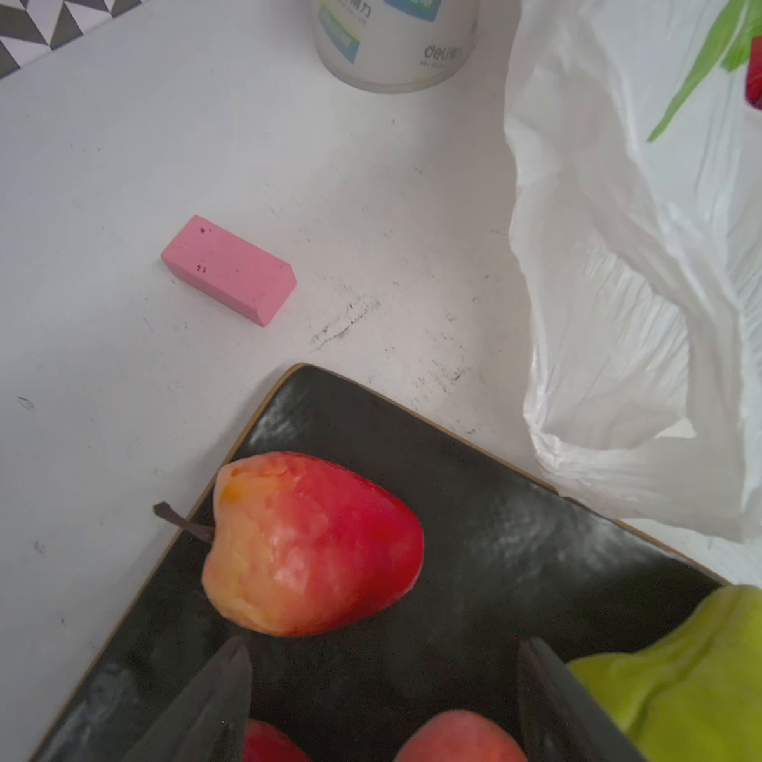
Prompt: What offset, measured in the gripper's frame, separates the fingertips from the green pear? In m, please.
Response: right by 0.078, down by 0.014, back by 0.000

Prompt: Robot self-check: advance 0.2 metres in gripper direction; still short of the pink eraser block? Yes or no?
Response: no

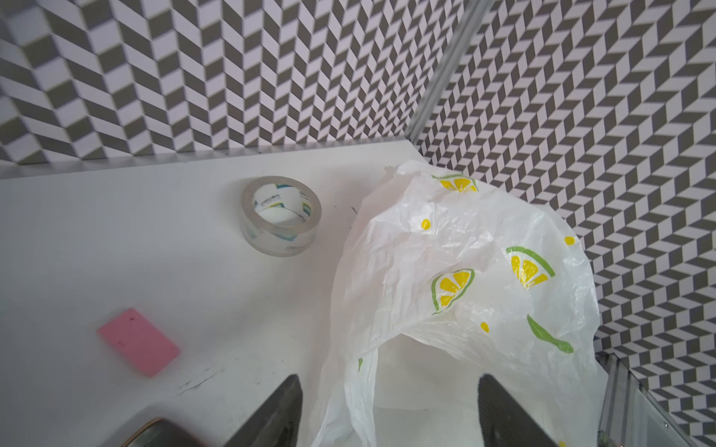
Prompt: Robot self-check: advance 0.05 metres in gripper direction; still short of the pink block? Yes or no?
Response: yes

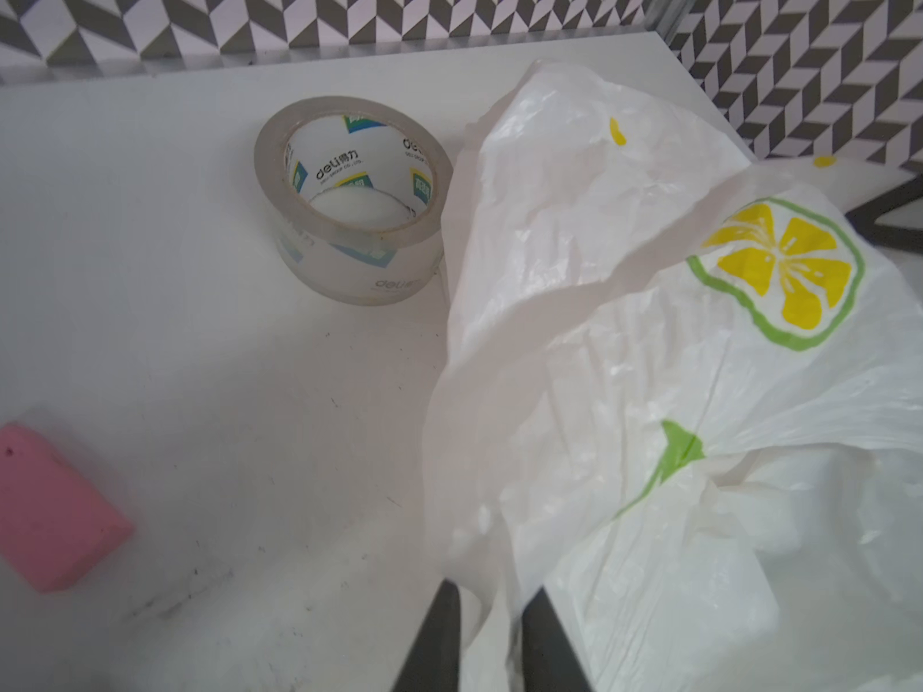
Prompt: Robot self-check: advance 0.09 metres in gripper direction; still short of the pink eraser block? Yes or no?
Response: no

